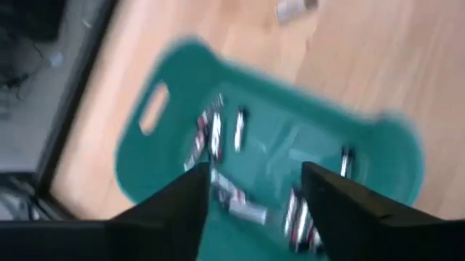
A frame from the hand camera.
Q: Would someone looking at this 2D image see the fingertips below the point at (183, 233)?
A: nope
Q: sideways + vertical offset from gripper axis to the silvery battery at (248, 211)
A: right 0.3 cm and down 9.2 cm
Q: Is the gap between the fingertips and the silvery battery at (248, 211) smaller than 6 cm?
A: nope
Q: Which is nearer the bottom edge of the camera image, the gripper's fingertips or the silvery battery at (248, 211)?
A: the silvery battery at (248, 211)
